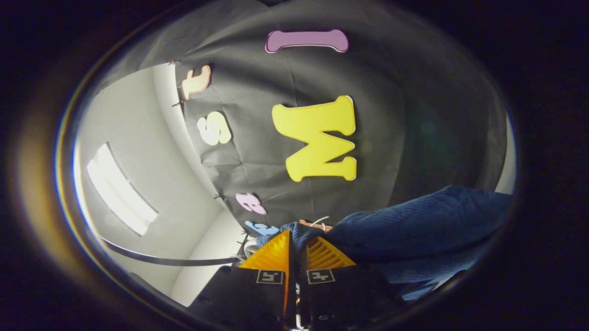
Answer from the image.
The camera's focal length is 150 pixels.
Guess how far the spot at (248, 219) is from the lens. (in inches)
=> About 40.4 inches.
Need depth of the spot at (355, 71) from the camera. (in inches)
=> About 13.0 inches.
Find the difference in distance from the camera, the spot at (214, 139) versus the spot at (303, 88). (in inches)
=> About 12.4 inches.
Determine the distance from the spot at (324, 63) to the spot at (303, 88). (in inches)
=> About 5.0 inches.
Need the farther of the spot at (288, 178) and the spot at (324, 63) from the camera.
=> The spot at (288, 178).
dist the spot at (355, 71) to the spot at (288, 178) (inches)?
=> About 21.5 inches.
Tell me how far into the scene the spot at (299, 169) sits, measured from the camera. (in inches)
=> About 23.8 inches.
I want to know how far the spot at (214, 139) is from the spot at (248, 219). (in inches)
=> About 27.5 inches.
